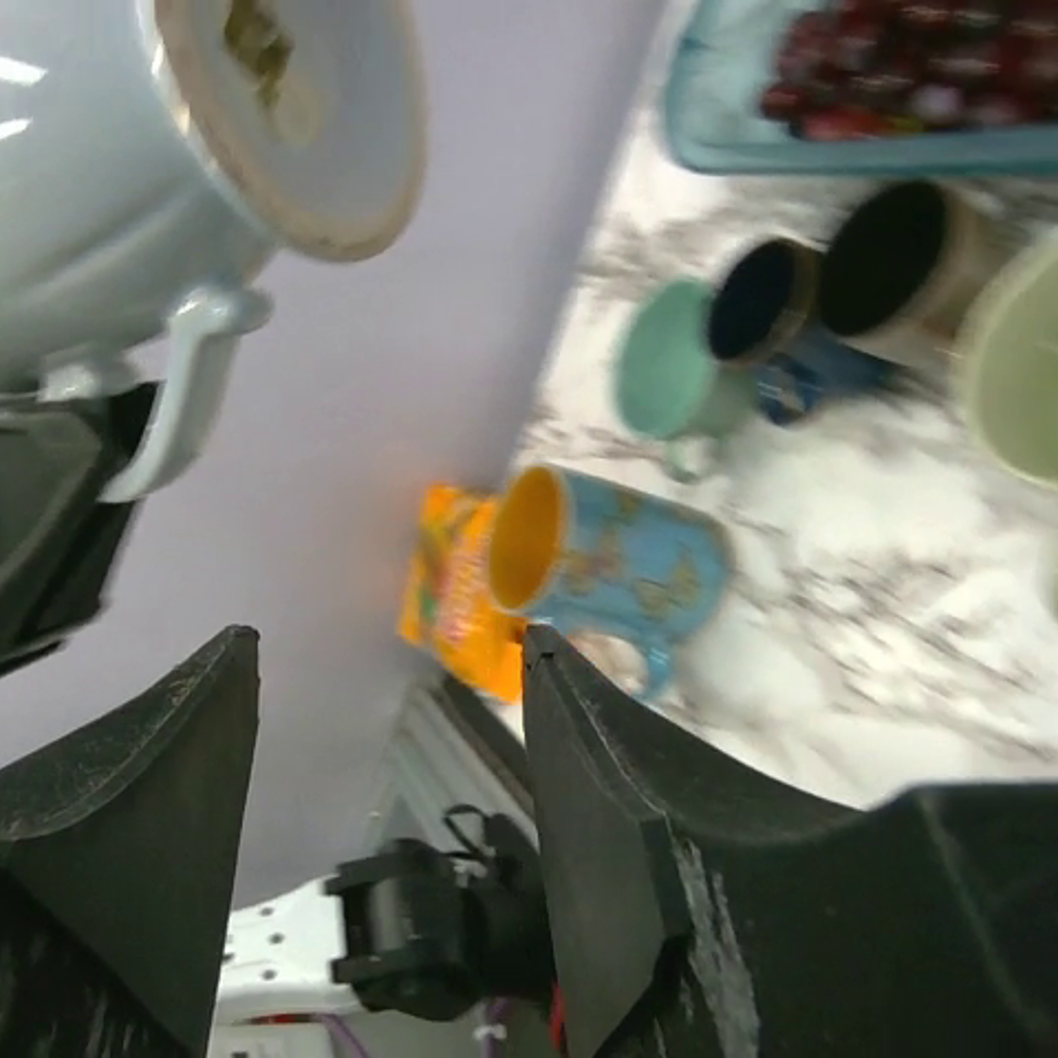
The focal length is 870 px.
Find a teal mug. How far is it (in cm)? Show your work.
Position in the image: (666, 369)
Edge pixels: (642, 305), (718, 462)
Span in the image = sqrt((718 - 642)**2 + (462 - 305)**2) = 174 px
Real span ~ 10.4 cm
Depth = focal length * real span / span in the image = 870 * 10.4 / 174 = 52.0 cm
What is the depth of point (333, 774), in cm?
79.3
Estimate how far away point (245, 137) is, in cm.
13.9
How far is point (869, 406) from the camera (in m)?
0.428
